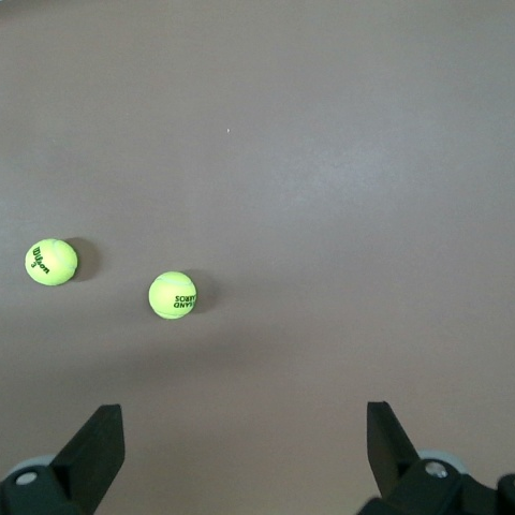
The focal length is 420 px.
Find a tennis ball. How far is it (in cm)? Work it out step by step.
Location: (171, 292)
Edge pixels: (172, 271), (172, 318)
Size in the image = 318 - 271 = 47 px
Actual size ≈ 6.6 cm
Distance = focal length * actual size / size in the image = 420 * 6.6 / 47 = 59.0 cm
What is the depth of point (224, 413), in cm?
66.0
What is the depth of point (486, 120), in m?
0.61
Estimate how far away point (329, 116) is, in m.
0.62
